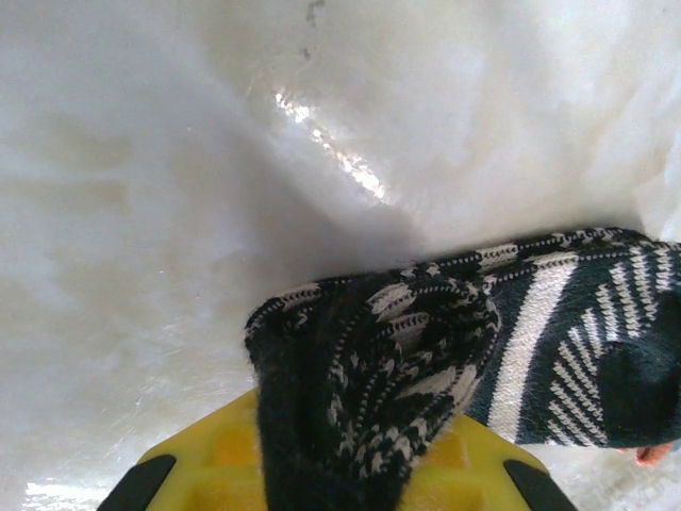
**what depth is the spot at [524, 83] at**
~3.2 in.

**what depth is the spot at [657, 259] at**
~4.1 in.

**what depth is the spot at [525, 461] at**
~2.5 in.

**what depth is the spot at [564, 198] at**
~4.1 in.

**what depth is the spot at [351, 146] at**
~3.0 in.

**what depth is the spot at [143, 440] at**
~4.0 in.

